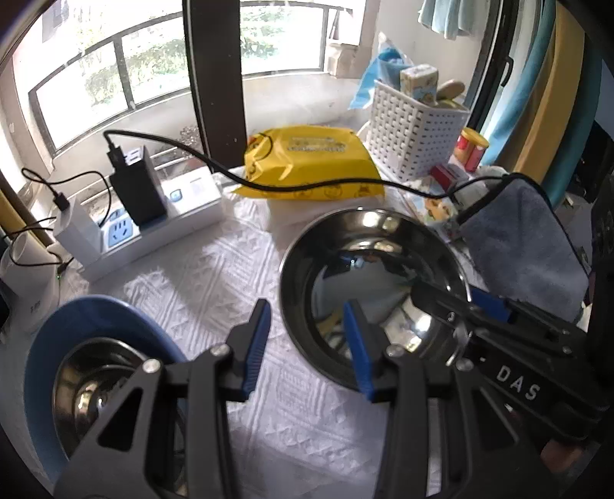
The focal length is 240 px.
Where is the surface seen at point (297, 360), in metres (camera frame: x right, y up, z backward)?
(-0.006, -0.083, -0.159)

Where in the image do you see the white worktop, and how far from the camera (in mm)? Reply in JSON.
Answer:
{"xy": [215, 269], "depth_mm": 199}

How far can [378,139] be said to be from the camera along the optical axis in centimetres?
27.1

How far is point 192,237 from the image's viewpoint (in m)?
0.216

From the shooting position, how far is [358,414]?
134 millimetres

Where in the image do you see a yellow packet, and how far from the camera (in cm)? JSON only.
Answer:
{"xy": [311, 161], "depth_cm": 19.3}

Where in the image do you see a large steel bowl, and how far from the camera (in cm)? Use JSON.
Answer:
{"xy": [368, 284], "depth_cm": 15.8}

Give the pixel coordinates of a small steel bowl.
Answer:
[92,384]

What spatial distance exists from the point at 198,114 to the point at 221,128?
0.156ft

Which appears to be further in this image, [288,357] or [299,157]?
[299,157]

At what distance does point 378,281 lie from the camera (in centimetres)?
15.9

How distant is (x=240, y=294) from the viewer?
0.611 ft

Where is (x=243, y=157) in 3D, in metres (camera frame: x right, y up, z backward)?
(-0.103, 0.149, -0.361)

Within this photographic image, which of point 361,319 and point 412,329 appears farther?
point 412,329

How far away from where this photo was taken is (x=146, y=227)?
0.191m

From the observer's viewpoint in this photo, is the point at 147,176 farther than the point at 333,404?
Yes

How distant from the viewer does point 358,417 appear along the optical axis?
0.133 metres

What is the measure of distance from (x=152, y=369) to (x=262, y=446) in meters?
0.112

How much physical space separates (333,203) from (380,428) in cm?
20.0

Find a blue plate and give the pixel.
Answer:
(58, 326)

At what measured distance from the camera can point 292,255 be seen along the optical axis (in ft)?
0.444

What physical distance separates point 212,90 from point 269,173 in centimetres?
19.1
